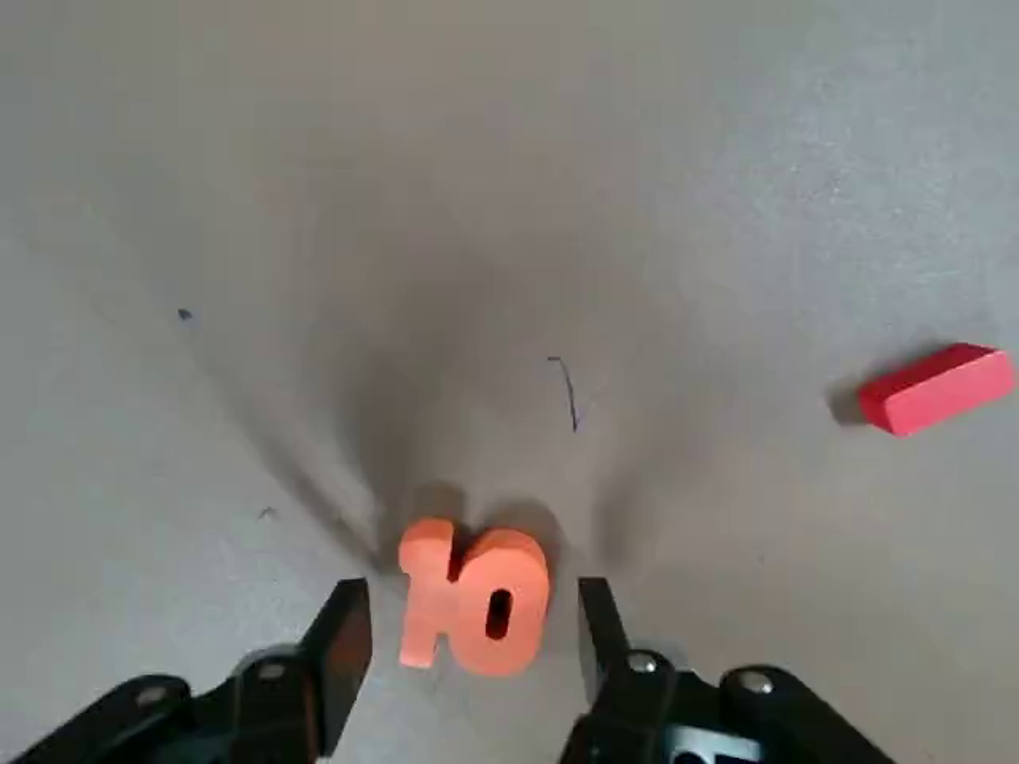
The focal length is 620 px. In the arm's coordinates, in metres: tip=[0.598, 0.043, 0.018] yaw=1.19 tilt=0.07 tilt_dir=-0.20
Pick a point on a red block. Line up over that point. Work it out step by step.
Red block: at (960, 378)
Where the gripper would land: (478, 596)
Error right in the image ≈ 0.119 m
Error up in the image ≈ 0.055 m
Image right, in the arm's axes = (cos(yaw), sin(yaw)) = (cos(1.19), sin(1.19)) = (0.372, 0.928)
Image up, in the arm's axes = (-sin(yaw), cos(yaw)) = (-0.928, 0.372)
Move = error right × image right + error up × image up = 0.119 × (0.372, 0.928) + 0.055 × (-0.928, 0.372) = (-0.007, 0.131) m
Target = tip + move = (0.598, 0.043) + (-0.007, 0.131) = (0.591, 0.174) m
Distance to move = √((-0.007)² + 0.131²) = 0.131 m
Lined up to begin with (within 0.02 m)? 0.131 ≥ 0.02, so no
